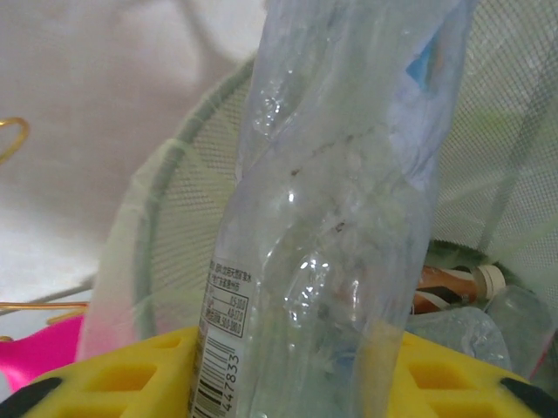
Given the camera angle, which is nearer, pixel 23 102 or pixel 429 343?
pixel 429 343

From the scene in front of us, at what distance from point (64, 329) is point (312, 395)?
182 millimetres

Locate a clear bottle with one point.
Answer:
(340, 218)

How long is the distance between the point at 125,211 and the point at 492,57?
0.219 meters

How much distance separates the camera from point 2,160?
316mm

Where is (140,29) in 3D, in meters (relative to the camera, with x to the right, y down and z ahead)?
(-0.100, -0.133, 0.247)

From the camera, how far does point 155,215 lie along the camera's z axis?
155 millimetres

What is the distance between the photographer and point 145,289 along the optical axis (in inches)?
5.15

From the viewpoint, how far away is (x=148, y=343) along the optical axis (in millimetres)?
79

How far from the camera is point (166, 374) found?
0.214 ft

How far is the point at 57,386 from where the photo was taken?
61 mm

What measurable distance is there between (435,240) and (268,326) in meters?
0.358

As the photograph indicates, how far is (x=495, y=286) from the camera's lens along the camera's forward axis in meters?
0.323

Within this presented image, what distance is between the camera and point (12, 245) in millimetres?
424

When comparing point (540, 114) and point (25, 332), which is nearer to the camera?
point (540, 114)

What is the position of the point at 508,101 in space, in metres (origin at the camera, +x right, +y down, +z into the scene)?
(0.146, -0.070, 0.216)

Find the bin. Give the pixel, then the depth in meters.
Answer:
(192, 235), 0.173 meters

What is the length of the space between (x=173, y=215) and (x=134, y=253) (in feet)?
0.103
